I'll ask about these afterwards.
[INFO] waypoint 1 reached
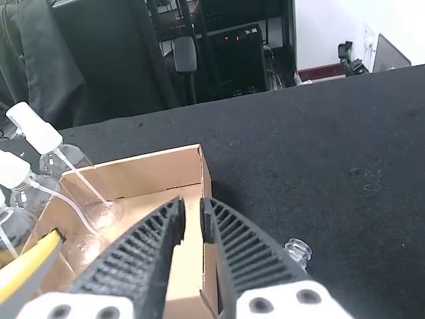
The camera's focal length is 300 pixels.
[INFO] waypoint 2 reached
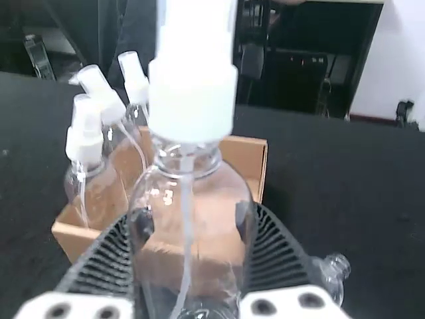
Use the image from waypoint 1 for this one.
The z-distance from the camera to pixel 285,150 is 31.8 cm.
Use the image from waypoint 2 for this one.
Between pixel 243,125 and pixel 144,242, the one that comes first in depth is pixel 144,242.
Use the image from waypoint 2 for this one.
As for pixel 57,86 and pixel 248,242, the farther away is pixel 57,86.
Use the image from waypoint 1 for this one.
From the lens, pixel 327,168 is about 28.9 cm away.
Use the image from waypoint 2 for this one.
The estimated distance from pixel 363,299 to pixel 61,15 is 73.7 cm.
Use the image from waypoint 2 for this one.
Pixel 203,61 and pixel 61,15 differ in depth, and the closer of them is pixel 203,61.
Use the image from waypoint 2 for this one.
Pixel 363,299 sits 22.7 cm from the camera.
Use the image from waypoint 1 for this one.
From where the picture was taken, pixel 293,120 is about 34.8 cm away.
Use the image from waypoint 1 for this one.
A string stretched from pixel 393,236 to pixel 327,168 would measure 8.3 cm.
